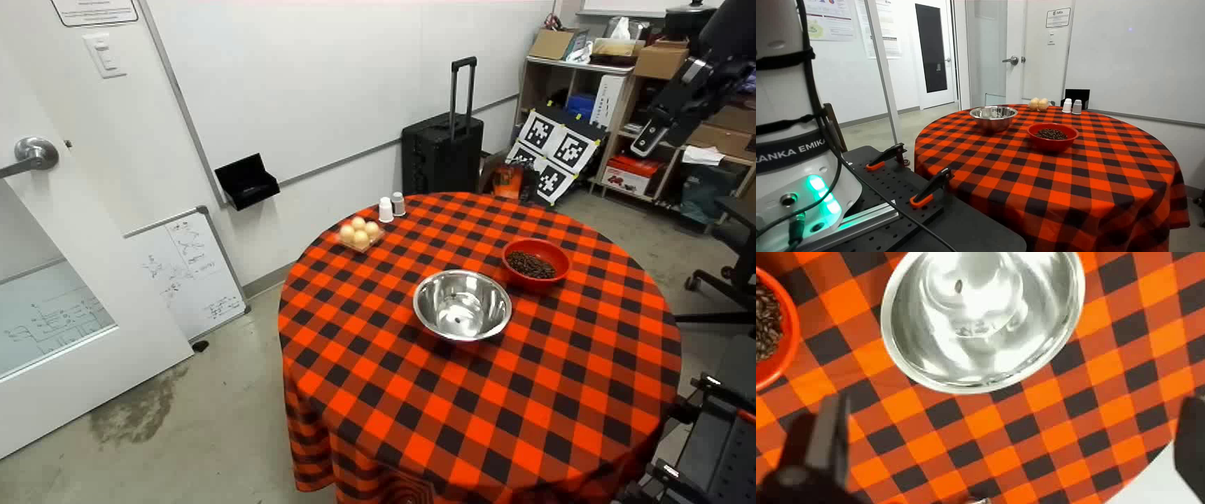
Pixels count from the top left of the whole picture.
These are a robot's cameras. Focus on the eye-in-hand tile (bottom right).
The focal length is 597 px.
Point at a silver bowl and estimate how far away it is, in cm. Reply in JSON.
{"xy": [983, 306], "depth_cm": 64.2}
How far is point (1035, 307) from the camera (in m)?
0.623
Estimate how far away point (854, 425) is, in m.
0.722
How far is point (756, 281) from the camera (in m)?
0.571
